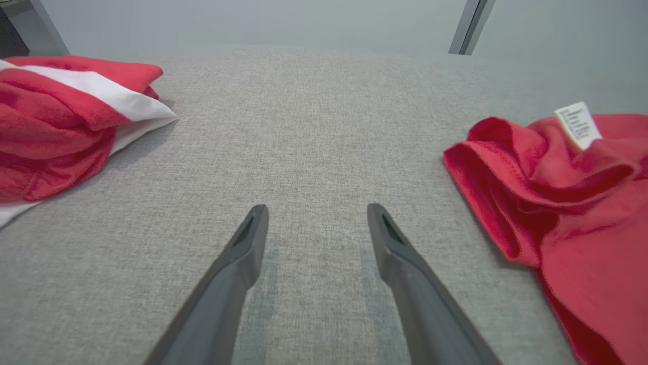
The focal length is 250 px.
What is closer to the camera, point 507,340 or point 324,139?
point 507,340

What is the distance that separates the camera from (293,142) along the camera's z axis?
0.176 m

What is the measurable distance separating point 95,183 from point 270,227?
4.65 inches

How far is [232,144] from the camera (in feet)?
0.570

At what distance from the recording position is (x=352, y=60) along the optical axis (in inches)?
11.27

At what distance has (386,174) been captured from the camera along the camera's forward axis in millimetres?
158

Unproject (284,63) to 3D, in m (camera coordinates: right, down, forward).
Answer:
(-0.045, -0.146, 0.275)

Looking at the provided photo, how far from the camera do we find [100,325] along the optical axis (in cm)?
10.3

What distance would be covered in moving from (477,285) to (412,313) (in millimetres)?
73

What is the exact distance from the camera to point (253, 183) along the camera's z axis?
151mm

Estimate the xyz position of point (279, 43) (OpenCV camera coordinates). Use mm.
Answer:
(-107, -361, 587)

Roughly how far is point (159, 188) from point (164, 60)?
22.0 centimetres

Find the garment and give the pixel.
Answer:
(582, 202)

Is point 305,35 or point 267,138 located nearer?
point 267,138

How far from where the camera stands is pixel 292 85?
23.4 centimetres

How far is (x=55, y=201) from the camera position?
5.54 inches

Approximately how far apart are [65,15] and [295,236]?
85.2 cm

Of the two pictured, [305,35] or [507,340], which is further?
[305,35]
